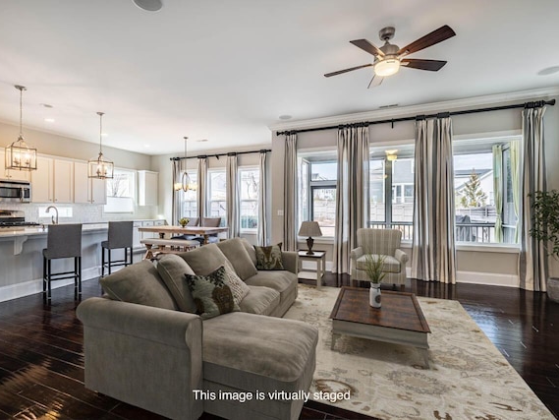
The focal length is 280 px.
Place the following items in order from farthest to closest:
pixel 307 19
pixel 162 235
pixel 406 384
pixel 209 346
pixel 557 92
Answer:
1. pixel 162 235
2. pixel 557 92
3. pixel 307 19
4. pixel 406 384
5. pixel 209 346

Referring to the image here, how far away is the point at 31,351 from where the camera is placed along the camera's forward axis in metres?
2.44

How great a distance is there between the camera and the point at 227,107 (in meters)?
5.00

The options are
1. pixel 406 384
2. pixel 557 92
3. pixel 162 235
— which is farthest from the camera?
pixel 162 235

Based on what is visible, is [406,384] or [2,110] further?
[2,110]

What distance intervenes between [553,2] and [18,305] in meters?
6.71

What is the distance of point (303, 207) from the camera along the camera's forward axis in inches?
249

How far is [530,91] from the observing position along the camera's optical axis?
4.47 m

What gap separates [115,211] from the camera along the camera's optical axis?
25.9 ft

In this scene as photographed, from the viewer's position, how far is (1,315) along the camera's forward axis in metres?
3.25

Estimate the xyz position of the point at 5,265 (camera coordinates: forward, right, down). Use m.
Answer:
(3.81, -3.84, 0.77)

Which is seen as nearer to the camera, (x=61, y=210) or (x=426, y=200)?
(x=426, y=200)

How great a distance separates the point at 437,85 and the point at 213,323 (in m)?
4.48

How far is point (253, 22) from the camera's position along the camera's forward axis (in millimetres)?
2708

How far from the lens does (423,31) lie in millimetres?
2934

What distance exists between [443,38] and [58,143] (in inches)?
305

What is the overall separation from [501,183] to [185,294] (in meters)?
5.71

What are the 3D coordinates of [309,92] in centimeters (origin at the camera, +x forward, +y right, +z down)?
(443, 47, -184)

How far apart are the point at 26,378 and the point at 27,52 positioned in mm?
3380

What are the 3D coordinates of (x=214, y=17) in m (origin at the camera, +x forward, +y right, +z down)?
(2.62, -0.61, -1.81)

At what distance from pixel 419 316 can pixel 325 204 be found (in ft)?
13.1

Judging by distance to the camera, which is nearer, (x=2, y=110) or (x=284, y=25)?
(x=284, y=25)

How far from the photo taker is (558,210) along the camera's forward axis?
406 cm
